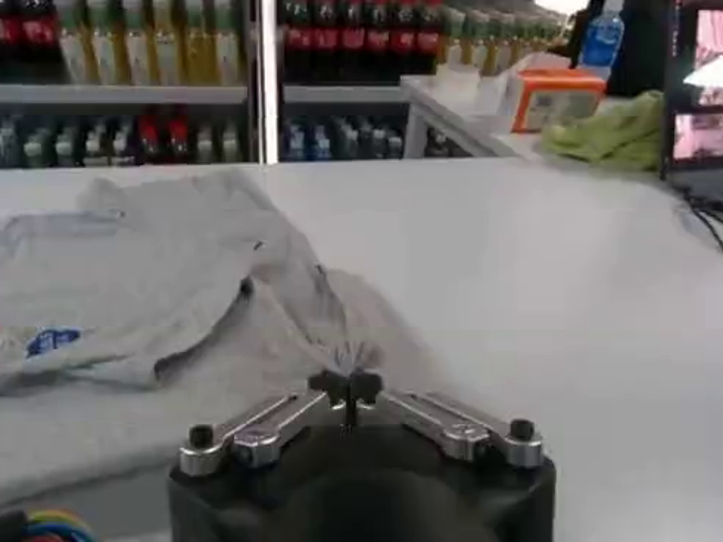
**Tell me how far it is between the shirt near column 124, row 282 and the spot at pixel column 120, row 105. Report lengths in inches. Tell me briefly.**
I'd say 48.8 inches.

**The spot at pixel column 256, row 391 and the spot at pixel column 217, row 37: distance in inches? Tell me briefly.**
Roughly 45.3 inches.

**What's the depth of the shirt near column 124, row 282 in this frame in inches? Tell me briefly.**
14.8 inches or so.

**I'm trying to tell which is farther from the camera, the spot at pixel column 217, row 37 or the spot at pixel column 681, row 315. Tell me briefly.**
The spot at pixel column 217, row 37.

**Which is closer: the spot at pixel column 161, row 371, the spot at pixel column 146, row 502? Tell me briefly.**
The closer one is the spot at pixel column 146, row 502.

